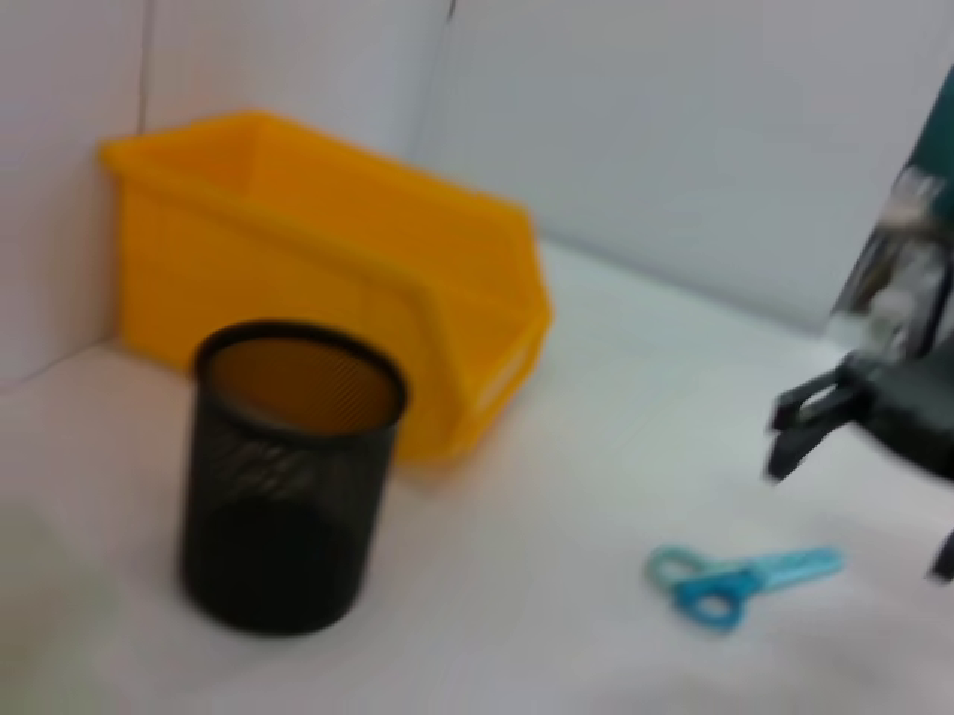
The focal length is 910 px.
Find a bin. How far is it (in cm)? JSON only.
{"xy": [257, 216], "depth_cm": 43.2}
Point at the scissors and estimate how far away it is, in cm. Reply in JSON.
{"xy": [710, 589], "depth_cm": 44.6}
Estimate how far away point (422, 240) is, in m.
0.548
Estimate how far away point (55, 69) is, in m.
0.407
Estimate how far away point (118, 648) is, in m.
0.343
